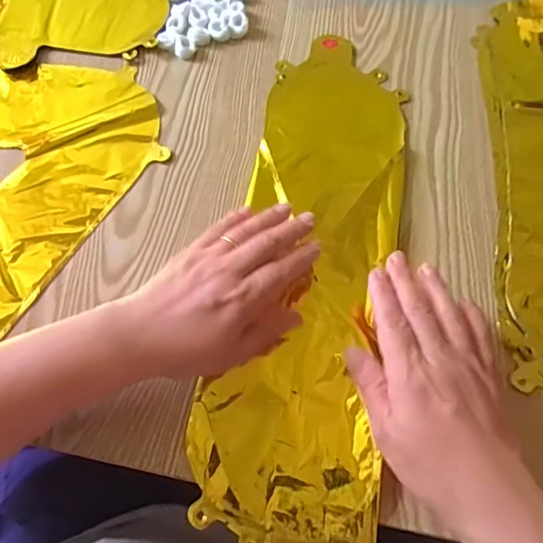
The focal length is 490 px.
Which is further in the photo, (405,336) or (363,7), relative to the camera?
(363,7)

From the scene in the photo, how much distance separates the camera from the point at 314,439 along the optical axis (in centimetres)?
35.3

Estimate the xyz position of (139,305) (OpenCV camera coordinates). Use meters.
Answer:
(-0.084, 0.022, 0.308)

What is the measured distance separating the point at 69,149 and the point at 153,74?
11.3 cm

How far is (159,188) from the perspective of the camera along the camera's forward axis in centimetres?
41.2

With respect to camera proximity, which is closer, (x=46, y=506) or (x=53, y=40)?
(x=53, y=40)

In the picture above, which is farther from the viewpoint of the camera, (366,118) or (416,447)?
(366,118)

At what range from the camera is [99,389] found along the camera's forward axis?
30.0 centimetres

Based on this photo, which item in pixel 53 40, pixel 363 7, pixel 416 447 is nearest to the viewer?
pixel 416 447

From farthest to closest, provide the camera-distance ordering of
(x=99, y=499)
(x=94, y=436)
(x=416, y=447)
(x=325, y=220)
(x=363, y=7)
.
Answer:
(x=99, y=499), (x=363, y=7), (x=325, y=220), (x=94, y=436), (x=416, y=447)

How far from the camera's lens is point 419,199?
1.414ft

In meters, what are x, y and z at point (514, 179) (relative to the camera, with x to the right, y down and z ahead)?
(0.206, -0.081, 0.444)

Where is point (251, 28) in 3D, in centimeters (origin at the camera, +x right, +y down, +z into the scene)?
(-2.0, -25.2, 48.3)

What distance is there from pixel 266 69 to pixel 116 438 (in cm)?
35.2

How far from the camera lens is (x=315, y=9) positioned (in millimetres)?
501

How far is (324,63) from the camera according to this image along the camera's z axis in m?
0.474

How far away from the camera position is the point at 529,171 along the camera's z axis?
44.6 centimetres

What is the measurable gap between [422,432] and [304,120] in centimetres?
27.7

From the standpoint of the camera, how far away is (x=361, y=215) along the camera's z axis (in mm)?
413

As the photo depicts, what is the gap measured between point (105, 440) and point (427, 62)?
0.444m

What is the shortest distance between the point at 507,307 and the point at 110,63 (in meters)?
0.412

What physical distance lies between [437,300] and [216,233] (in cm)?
15.7

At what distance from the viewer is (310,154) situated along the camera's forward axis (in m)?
0.435
